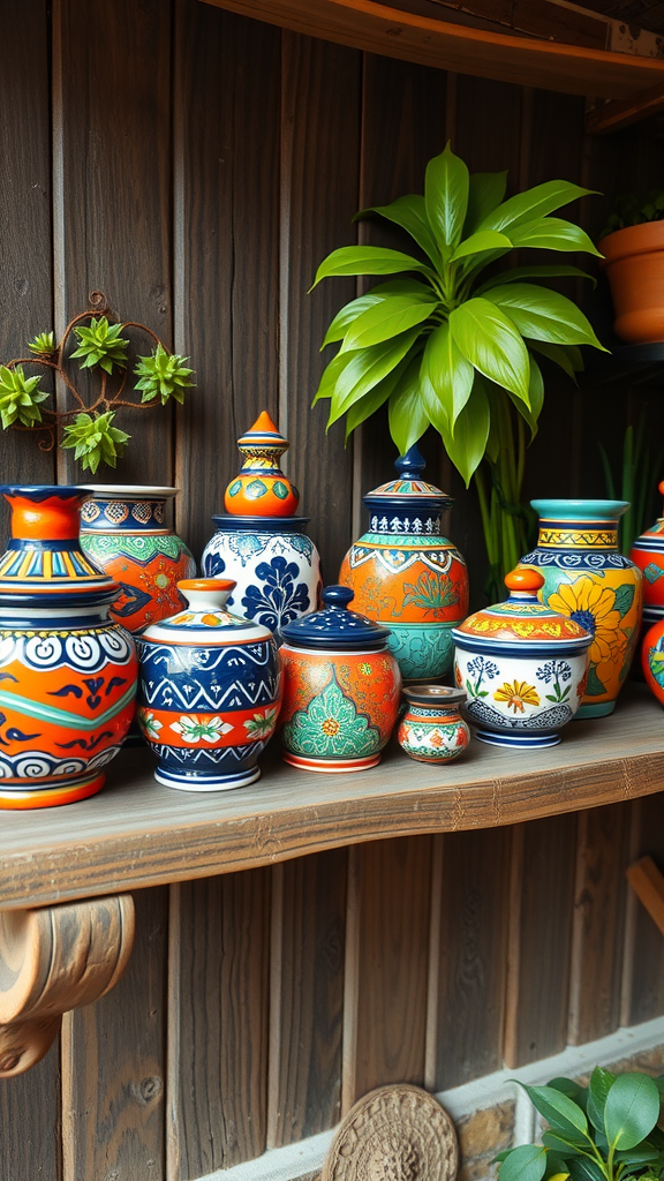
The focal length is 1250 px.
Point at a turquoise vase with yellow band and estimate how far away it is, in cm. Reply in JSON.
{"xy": [590, 589], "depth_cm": 119.6}
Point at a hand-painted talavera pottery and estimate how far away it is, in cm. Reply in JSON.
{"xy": [410, 572], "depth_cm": 116.5}
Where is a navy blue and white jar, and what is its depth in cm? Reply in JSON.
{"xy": [208, 690], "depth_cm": 95.9}
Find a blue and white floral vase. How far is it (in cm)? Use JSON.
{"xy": [265, 538], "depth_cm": 112.8}
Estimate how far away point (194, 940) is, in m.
1.324
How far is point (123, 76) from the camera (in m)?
1.182
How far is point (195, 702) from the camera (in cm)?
95.9
